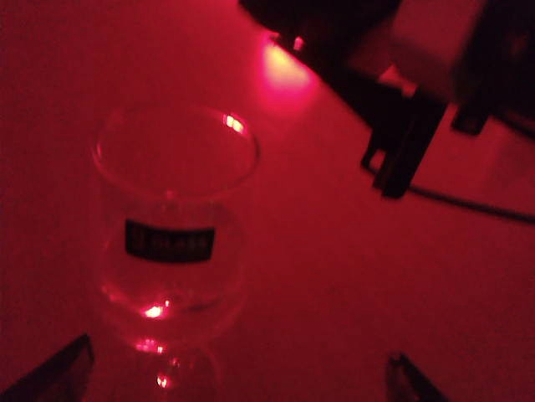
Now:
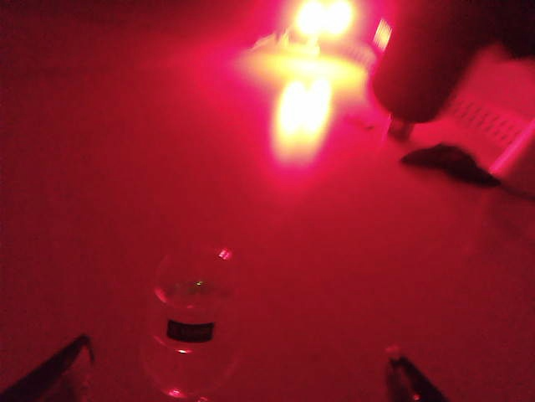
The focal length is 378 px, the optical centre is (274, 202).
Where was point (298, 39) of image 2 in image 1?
out of view
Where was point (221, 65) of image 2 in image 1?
out of view
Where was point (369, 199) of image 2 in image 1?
hidden
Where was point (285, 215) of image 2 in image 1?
[285, 124]
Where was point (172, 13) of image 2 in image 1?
out of view
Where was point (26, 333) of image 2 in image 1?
out of view
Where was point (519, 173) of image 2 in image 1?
out of view
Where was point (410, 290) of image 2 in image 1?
[436, 212]
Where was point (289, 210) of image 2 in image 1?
[290, 119]
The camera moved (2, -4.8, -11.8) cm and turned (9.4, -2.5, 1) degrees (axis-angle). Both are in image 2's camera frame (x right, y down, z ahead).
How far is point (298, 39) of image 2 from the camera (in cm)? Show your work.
Match in image 1: out of view, so can't triangulate
Estimated depth ≈ 167.4 cm
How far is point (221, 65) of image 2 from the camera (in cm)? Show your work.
Match in image 1: out of view, so can't triangulate
Estimated depth ≈ 138.2 cm
